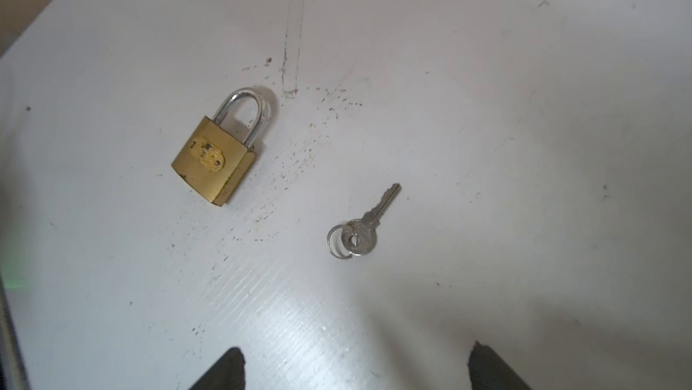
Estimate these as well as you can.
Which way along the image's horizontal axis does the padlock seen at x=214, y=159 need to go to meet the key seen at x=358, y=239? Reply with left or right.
Right
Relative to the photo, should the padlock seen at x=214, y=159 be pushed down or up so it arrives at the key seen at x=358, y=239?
Down
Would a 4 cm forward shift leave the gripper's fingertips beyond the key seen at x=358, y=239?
No
